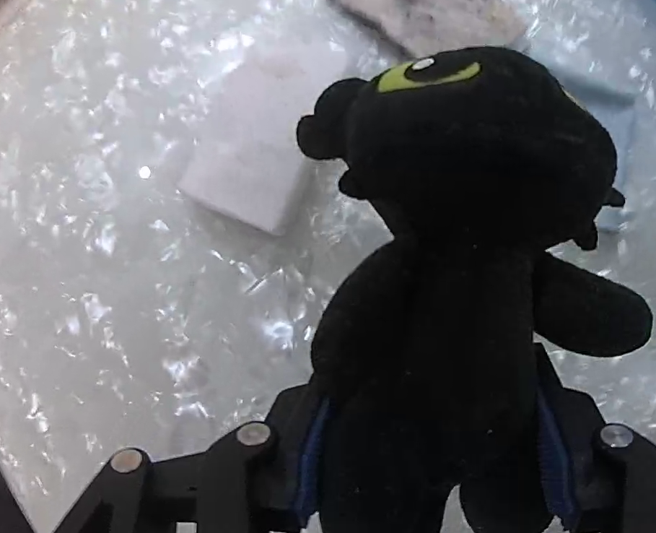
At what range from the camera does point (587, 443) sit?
0.072 m

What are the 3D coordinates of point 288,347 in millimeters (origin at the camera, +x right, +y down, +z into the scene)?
(-18, 35, 191)

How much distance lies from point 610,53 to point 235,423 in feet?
0.900

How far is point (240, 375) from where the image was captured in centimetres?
19.2

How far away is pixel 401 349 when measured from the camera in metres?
0.092

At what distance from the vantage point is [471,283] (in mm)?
90

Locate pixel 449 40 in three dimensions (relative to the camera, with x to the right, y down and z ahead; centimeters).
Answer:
(5.8, -11.6, 19.9)

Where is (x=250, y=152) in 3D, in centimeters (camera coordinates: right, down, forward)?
(-3.6, -5.0, 19.4)

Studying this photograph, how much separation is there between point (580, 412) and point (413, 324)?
0.042 metres

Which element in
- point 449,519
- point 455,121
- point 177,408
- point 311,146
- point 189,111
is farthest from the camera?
point 189,111

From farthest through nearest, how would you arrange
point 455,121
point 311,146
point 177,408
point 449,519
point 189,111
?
point 189,111
point 177,408
point 449,519
point 311,146
point 455,121

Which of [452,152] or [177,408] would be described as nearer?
[452,152]

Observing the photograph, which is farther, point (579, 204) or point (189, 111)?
point (189, 111)

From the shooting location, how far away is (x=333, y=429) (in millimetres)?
92

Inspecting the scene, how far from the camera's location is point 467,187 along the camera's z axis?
8.8cm

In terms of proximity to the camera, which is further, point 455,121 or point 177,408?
point 177,408

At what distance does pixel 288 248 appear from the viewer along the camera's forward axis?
0.650ft

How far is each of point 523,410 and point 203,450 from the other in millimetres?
156

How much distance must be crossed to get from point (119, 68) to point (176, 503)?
249mm

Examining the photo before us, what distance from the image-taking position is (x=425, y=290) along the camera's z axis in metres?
0.094

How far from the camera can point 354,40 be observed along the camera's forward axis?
8.35 inches

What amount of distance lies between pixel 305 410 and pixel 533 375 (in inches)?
1.99

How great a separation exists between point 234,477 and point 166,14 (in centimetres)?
26.9
